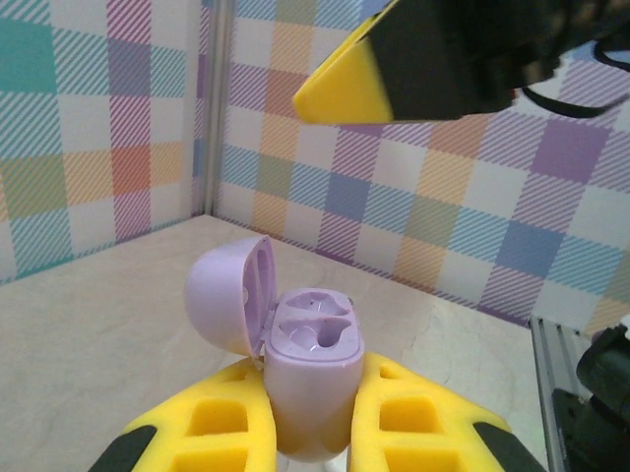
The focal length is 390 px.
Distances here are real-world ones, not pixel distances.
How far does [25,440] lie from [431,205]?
2.200ft

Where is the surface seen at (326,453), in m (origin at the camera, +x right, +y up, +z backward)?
(0.003, -0.043, -0.076)

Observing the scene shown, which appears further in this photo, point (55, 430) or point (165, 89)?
point (165, 89)

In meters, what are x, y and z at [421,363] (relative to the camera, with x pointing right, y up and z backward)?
(0.154, -0.173, -0.529)

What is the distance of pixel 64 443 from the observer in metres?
0.340

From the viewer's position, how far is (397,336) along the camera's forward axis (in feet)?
1.891

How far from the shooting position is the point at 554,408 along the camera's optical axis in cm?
48.1

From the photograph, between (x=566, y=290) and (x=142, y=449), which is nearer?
(x=142, y=449)

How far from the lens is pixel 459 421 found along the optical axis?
0.062 metres

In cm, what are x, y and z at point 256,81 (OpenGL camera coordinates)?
(-11.3, 33.2, -81.9)

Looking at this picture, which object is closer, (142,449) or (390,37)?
(142,449)

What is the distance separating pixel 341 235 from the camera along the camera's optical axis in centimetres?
83.3

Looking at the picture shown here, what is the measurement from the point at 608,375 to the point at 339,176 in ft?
1.812

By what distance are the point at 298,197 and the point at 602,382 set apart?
0.617m

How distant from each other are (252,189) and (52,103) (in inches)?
16.79

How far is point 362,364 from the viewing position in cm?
7.5

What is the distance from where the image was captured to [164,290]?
1.930 feet

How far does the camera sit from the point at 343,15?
70.7 centimetres

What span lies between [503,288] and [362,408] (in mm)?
746

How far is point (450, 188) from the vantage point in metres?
0.712

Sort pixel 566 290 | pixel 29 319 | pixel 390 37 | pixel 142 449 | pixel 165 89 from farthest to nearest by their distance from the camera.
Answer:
pixel 165 89, pixel 566 290, pixel 29 319, pixel 390 37, pixel 142 449

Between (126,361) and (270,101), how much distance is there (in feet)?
1.922

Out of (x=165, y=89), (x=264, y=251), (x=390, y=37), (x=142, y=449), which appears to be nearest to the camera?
(x=142, y=449)
